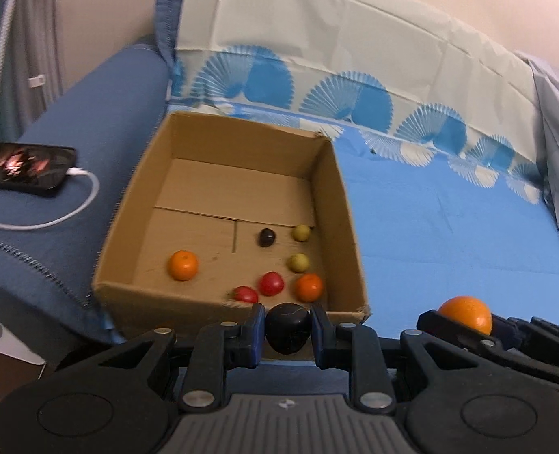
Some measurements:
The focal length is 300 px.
If I'm looking through this camera, how far away is point column 47, row 320?
Options: 12 cm | 23 cm
Answer: 23 cm
How far do you reckon point column 173, row 89 is from point column 526, row 359?
Options: 149 cm | 80 cm
Answer: 80 cm
What's the distance to point column 173, row 89 from the camera position?
Options: 143 cm | 67 cm | 31 cm
Answer: 67 cm
How far into the scene is point column 402, row 346, counting from the camera?
Options: 35 cm | 17 cm | 9 cm
Answer: 9 cm
Give me the direct distance from point column 285, row 272 to point column 47, row 320.
Options: 53 cm | 31 cm
Answer: 31 cm
